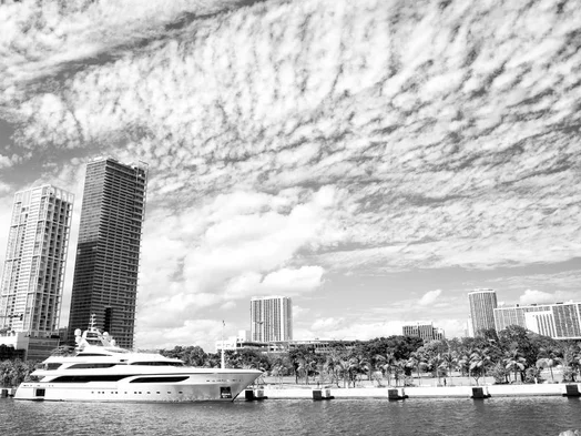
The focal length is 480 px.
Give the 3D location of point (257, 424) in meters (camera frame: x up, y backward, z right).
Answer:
(-21.94, -50.70, -3.47)

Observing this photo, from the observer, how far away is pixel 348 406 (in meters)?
66.1

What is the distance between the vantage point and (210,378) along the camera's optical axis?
70.3m

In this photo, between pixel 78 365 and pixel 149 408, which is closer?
pixel 149 408

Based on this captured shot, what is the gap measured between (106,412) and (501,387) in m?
56.1

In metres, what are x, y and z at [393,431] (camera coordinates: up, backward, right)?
(-19.21, -42.92, 9.26)

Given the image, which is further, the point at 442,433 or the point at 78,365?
the point at 78,365

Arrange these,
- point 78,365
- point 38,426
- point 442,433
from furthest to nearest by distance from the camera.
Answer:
point 78,365 → point 38,426 → point 442,433

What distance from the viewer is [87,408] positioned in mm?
66583

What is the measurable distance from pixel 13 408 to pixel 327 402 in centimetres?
4727

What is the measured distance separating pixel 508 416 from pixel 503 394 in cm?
2435

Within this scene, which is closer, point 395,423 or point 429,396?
point 395,423

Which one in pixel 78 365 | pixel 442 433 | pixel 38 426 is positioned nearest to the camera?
pixel 442 433

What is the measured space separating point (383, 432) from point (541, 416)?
17361mm

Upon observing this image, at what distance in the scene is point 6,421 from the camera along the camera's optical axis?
56.7 meters

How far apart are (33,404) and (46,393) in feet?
10.0

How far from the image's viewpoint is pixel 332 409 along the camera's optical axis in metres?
62.6

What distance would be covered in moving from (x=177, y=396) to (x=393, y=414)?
104 ft

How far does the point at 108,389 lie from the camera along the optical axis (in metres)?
71.3

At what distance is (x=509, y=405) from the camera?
191 ft

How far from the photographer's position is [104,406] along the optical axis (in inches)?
2697

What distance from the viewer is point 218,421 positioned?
52.6m

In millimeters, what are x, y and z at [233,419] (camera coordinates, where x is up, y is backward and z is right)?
(-22801, -53872, -6446)
